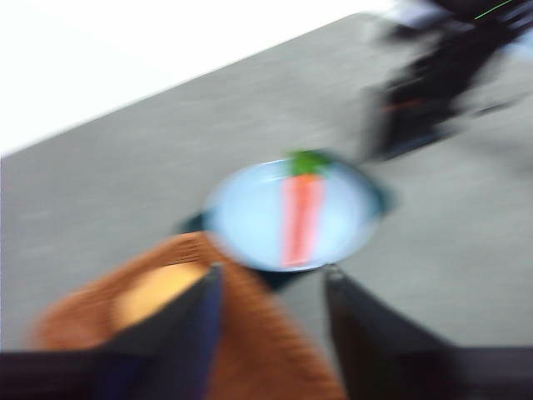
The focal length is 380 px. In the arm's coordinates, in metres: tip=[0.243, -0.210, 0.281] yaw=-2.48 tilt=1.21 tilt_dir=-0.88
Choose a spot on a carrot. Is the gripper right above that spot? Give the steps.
Carrot: pixel (301, 218)
Where the gripper would land: below the image
Gap right in the image ≈ 0.020 m
Gap up in the image ≈ 0.283 m
Image right, in the arm's axes = (cos(yaw), sin(yaw)) = (cos(-2.48), sin(-2.48)) = (-0.789, -0.614)
Image up, in the arm's axes = (-sin(yaw), cos(yaw)) = (0.614, -0.789)
Move = gap right × image right + gap up × image up = 0.020 × (-0.789, -0.614) + 0.283 × (0.614, -0.789) = (0.158, -0.236) m
New position = tip + move = (0.243, -0.210) + (0.158, -0.236) = (0.401, -0.446) m
Distance to move = √(0.158² + (-0.236)²) = 0.284 m
Lined up (within 0.02 m)? 0.284 ≥ 0.02, so no
